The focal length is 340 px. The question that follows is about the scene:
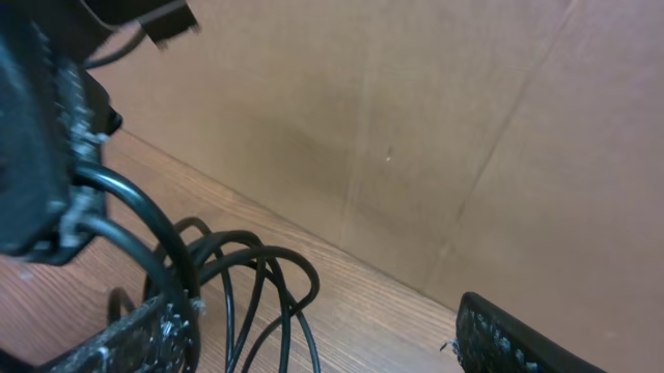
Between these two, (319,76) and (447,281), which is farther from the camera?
(447,281)

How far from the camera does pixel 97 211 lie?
77 millimetres

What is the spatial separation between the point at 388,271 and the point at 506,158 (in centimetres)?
27.9

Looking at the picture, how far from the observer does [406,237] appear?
0.46 metres

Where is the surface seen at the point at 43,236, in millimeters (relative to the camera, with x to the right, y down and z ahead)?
(-60, 11, 70)

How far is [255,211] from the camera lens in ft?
2.04

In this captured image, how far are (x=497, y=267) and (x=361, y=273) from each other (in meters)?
0.21

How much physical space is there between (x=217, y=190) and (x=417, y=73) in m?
0.47

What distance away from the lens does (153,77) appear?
575mm

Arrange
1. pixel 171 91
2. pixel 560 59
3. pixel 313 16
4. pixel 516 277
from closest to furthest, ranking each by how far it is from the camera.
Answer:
pixel 560 59 < pixel 313 16 < pixel 516 277 < pixel 171 91

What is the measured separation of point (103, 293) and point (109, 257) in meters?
0.07

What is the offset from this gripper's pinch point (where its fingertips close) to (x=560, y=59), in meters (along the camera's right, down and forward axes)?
(0.173, -0.129, 0.154)

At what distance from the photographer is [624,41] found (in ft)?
0.74

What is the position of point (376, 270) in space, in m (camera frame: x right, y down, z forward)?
(0.076, 0.139, 0.542)

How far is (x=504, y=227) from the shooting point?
14.40 inches

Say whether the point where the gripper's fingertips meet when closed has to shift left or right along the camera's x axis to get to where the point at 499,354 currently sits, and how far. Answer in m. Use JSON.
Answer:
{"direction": "right", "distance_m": 0.038}

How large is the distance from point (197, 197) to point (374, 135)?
402 mm

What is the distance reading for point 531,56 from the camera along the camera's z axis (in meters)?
0.26

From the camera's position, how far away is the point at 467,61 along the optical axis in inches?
11.26

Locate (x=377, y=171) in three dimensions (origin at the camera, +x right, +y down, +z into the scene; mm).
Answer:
(60, -17, 420)

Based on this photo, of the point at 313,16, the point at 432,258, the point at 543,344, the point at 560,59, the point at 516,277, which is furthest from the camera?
the point at 432,258

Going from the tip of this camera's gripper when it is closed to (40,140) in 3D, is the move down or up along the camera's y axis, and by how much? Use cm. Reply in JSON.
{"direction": "up", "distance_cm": 4.5}

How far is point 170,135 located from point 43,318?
35.9cm

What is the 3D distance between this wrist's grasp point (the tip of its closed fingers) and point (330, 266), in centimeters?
46.0

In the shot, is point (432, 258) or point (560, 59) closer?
point (560, 59)

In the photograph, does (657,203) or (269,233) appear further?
(269,233)

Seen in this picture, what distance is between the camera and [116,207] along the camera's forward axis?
615mm
